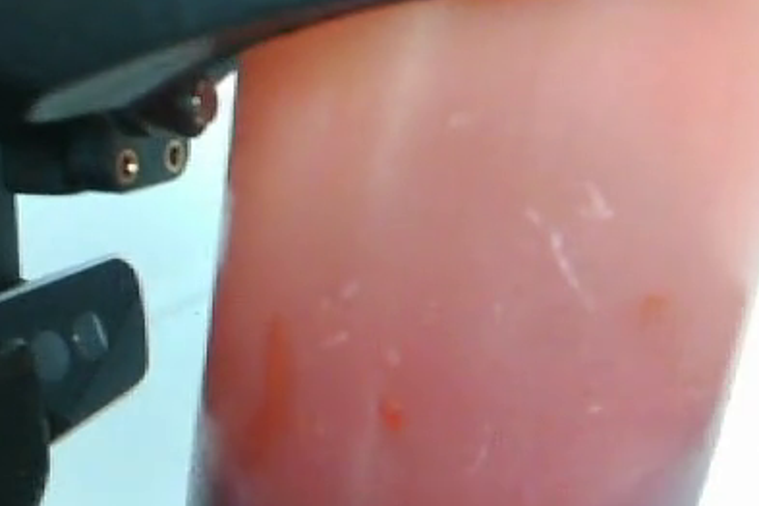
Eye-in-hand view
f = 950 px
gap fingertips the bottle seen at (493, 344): 34 mm
